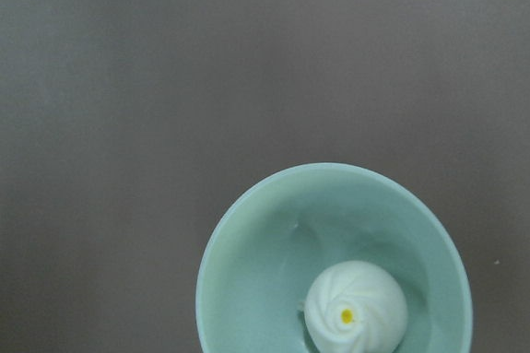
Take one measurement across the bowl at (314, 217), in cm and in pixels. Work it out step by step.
Real size ~ 12.6 cm
Edge pixels: (201, 261), (460, 261)
Size in the image = 460 - 201 = 259 px
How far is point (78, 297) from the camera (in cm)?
30.1
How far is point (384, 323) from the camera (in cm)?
21.2
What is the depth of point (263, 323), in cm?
24.6
